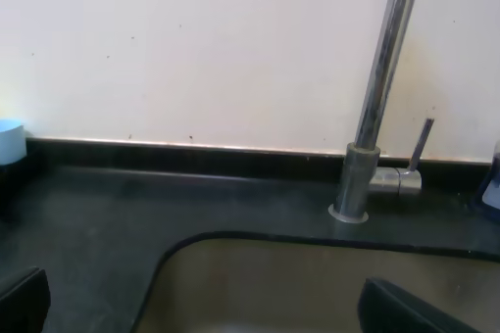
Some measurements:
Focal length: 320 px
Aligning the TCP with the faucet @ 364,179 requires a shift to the right.
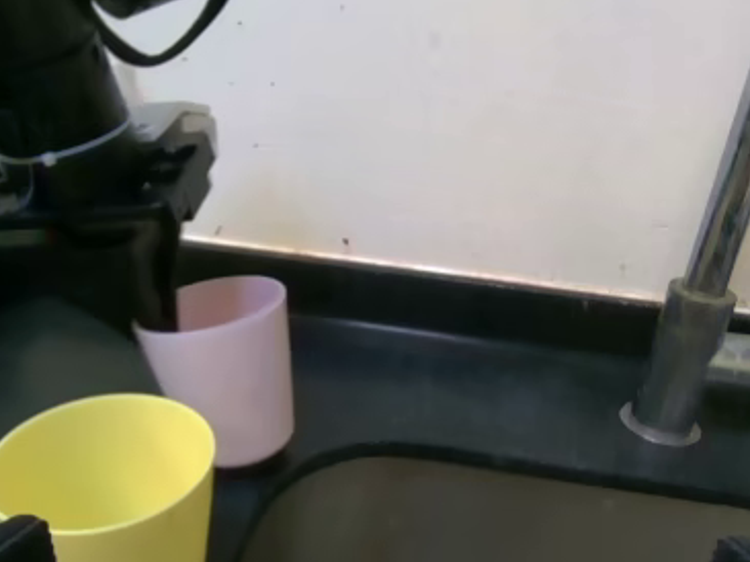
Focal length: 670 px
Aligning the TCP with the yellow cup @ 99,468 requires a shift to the left.
